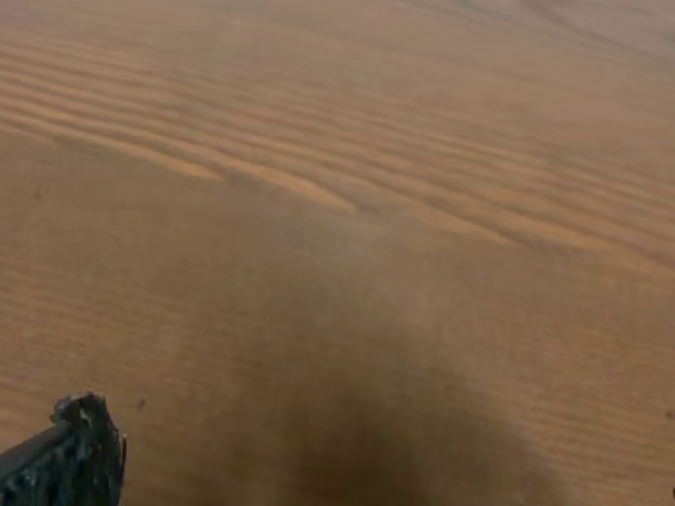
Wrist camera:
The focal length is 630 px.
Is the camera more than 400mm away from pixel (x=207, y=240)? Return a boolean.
False
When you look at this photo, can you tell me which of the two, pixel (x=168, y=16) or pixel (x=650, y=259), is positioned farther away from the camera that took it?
Pixel (x=168, y=16) is the more distant one.
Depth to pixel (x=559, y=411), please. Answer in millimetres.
About 226mm from the camera.
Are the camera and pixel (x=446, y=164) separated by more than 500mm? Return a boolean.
False
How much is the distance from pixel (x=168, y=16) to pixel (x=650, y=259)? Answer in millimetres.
Around 297mm.
